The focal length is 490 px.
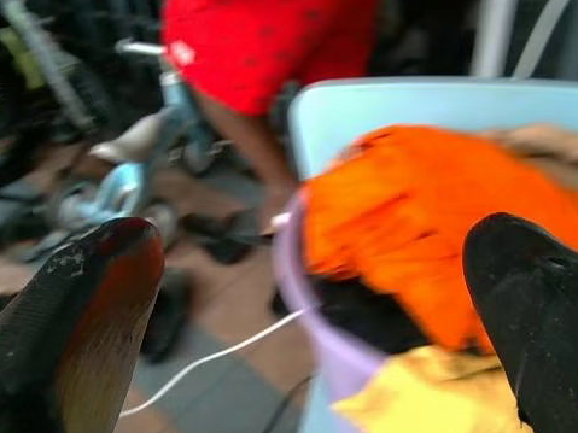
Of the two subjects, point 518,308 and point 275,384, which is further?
point 275,384

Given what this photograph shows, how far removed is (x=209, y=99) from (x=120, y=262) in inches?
36.49

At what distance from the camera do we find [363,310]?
1.133 ft

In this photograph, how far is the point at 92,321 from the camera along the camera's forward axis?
0.221 ft

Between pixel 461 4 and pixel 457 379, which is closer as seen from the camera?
pixel 457 379

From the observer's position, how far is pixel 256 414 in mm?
915

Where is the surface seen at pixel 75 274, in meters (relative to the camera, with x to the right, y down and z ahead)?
(-0.031, 0.008, 0.070)

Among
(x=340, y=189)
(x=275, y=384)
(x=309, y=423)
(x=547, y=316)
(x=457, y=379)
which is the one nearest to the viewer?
(x=547, y=316)

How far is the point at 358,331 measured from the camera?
345 millimetres

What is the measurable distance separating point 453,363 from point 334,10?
720 millimetres

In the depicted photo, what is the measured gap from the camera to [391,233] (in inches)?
13.83

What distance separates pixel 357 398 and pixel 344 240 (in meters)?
0.114

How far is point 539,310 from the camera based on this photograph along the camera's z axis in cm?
7.4

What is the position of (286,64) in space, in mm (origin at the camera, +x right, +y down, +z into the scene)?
(-4, -277, 893)

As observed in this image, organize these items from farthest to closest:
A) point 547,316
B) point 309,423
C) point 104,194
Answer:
point 104,194 > point 309,423 > point 547,316

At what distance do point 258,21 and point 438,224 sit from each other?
650mm

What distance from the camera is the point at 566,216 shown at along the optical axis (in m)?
0.323

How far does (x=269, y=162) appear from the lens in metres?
1.042

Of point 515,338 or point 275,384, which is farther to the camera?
point 275,384

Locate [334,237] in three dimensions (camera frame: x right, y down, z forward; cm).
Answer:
(3.5, 1.6, 37.2)

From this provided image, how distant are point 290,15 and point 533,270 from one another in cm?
85.9

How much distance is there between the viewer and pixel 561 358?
70 mm
